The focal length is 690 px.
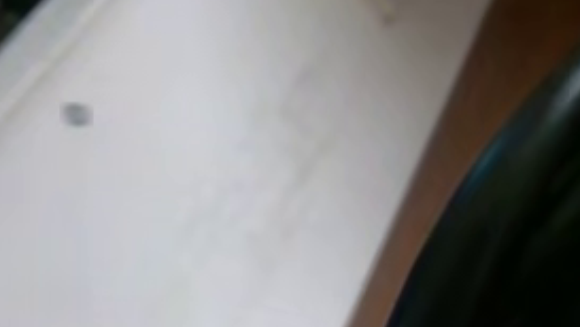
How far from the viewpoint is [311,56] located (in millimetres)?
702

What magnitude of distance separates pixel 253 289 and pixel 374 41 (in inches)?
12.64

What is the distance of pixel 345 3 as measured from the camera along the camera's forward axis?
748 millimetres

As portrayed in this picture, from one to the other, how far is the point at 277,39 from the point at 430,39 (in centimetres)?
25.6

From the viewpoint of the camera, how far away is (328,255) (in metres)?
0.68

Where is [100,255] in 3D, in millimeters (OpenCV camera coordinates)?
(-138, 69, 523)

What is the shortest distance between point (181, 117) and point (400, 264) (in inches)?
10.69

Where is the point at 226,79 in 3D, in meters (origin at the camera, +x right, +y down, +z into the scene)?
(-0.054, -0.073, 0.624)

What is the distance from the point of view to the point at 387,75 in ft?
2.57

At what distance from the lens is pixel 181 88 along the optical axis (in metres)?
0.59

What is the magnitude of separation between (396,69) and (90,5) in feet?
1.19

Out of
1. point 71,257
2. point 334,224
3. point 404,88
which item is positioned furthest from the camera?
point 404,88

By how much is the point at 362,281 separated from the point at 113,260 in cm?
28.0

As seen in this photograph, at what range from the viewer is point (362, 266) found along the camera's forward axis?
71.6cm

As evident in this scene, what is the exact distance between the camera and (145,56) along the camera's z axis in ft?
1.88

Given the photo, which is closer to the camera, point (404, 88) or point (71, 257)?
point (71, 257)

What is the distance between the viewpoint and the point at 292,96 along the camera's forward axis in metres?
0.68

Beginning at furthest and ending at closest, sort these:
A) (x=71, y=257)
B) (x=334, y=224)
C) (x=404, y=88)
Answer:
(x=404, y=88), (x=334, y=224), (x=71, y=257)

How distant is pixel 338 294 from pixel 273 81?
8.59 inches

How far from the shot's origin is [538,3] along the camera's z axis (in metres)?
0.88

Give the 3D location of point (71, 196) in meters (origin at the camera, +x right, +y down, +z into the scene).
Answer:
(-0.155, 0.025, 0.515)

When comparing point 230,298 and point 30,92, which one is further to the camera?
point 230,298
